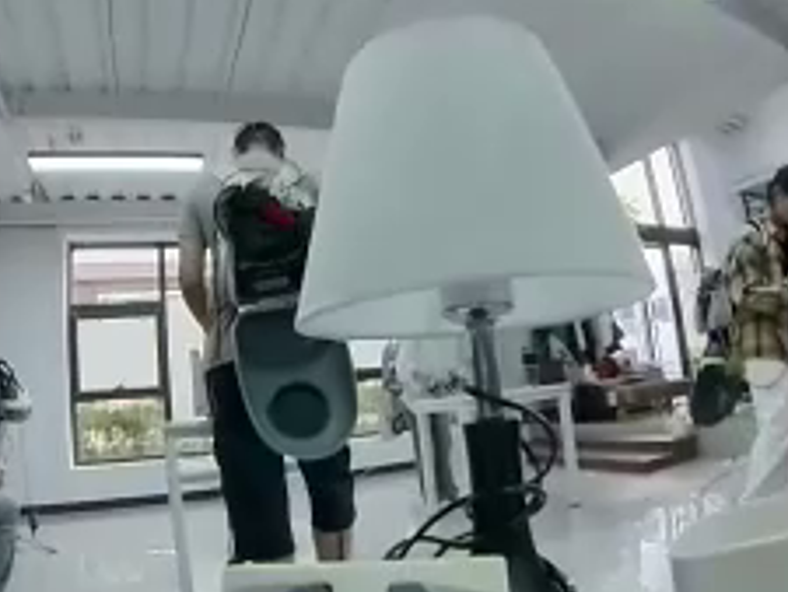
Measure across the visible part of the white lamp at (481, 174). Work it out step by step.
True size ≈ 15.7 cm
Edge pixels: (318, 206), (601, 152)
Size in pixels = √((601 - 318)² + (206 - 152)²) = 288 px
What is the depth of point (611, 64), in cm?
327.7
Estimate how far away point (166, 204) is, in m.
5.207
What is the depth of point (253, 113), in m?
3.477
